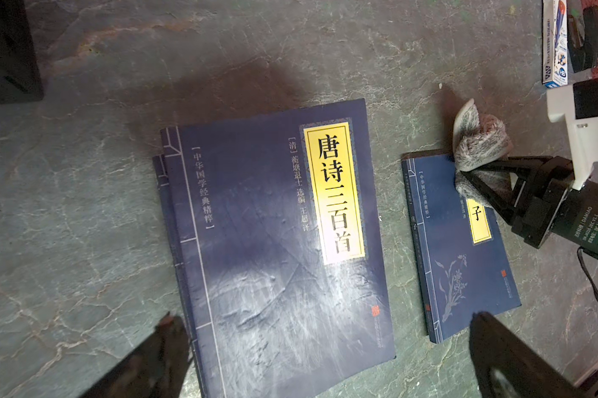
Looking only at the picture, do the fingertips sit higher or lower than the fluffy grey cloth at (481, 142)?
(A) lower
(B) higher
A
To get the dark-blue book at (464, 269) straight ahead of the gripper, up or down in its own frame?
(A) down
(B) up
A
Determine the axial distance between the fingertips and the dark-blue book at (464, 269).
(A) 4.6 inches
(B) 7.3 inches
B
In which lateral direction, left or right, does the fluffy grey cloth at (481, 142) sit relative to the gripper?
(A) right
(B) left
A
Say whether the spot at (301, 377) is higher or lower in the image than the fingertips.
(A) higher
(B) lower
B
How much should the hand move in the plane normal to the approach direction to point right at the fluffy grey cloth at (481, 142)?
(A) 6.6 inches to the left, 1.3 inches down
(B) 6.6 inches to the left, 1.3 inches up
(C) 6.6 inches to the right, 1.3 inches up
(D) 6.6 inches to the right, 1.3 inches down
D
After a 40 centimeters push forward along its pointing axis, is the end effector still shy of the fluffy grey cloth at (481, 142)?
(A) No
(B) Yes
A
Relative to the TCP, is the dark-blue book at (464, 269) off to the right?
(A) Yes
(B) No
A
